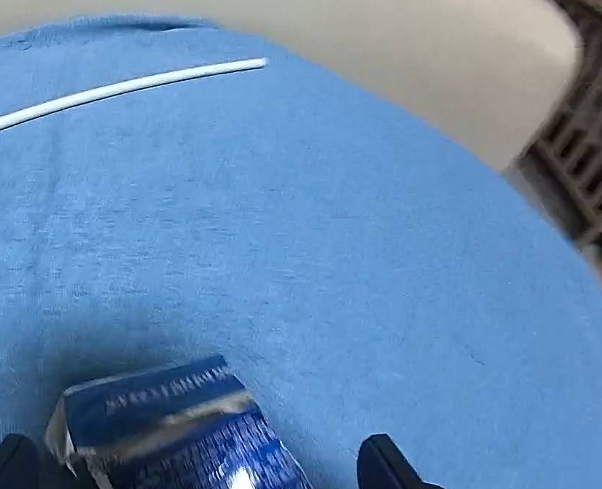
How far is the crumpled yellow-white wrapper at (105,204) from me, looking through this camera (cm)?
No crumpled yellow-white wrapper visible

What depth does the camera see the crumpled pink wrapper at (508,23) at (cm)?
No crumpled pink wrapper in view

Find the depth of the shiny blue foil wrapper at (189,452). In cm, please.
Around 14.2 cm

